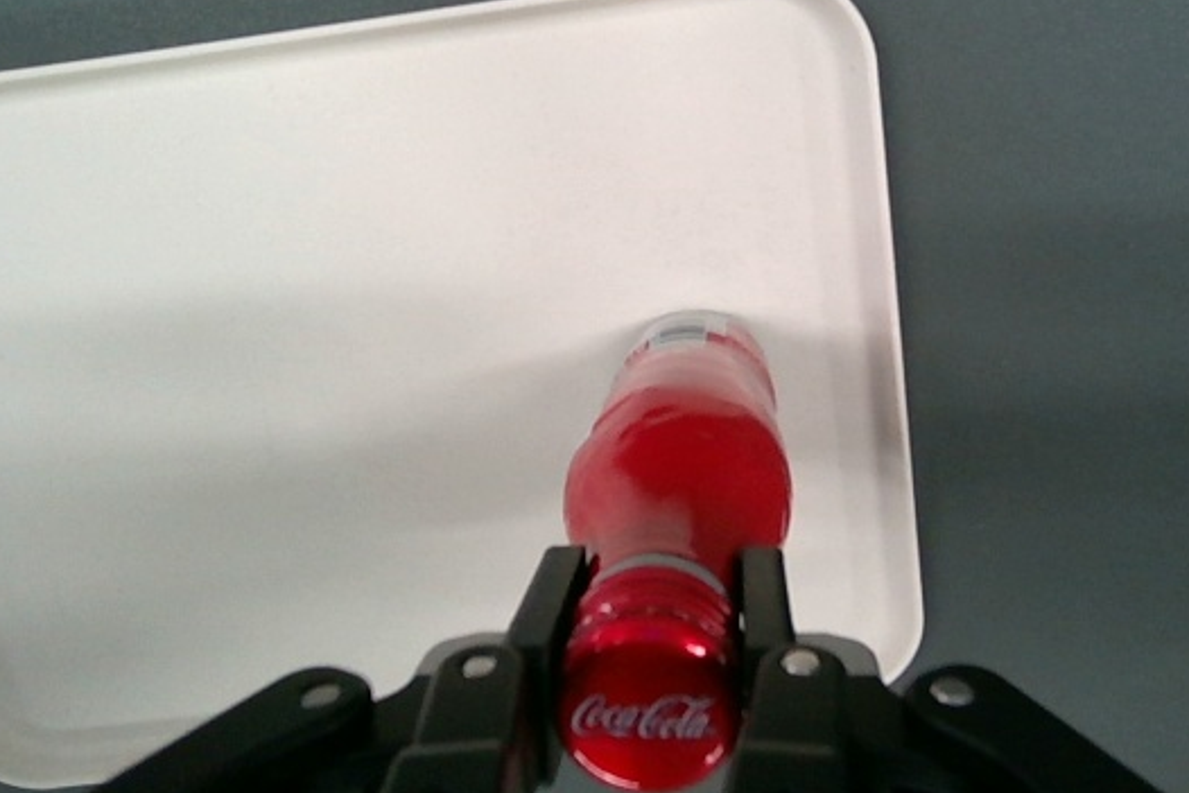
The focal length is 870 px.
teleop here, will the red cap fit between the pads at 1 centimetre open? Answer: No.
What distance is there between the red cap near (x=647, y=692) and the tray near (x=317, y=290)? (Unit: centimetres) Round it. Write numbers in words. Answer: Twenty-one centimetres.
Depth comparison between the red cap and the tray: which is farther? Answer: The tray.
